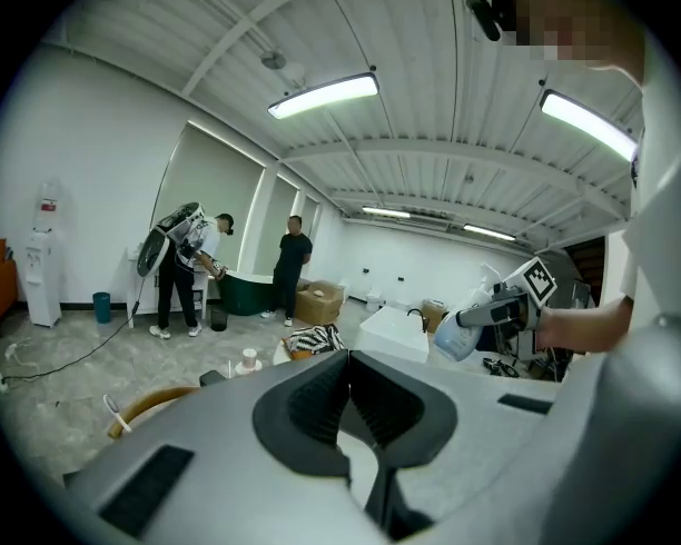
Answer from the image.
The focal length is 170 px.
- Depth to the point at (x=277, y=221), please.
a: 3.24 meters b: 6.58 meters
- a
- Depth check: is the point at (x=392, y=342) in front of the point at (x=297, y=147) from the camera's point of view?
a: Yes b: No
- a
- Quick one: depth of the point at (x=254, y=263)?
a: 7.56 meters b: 1.81 meters c: 4.69 meters d: 2.91 meters
- d
- What is the distance between the camera and the point at (x=451, y=301)?
a: 4.04 meters b: 7.86 meters
- a
- Does the point at (x=249, y=303) appear deeper in the image than the point at (x=422, y=150)?
a: Yes b: No
- a
